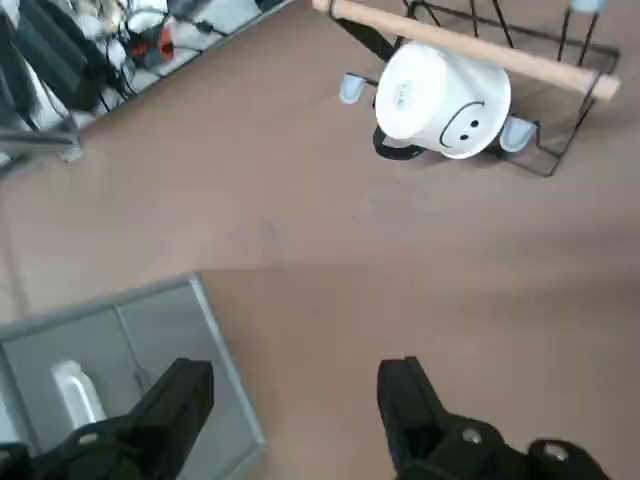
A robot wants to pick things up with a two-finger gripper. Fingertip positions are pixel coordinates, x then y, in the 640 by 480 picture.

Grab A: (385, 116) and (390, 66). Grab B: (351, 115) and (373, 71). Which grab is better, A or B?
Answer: B

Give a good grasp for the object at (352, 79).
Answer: [[362, 117], [365, 68]]

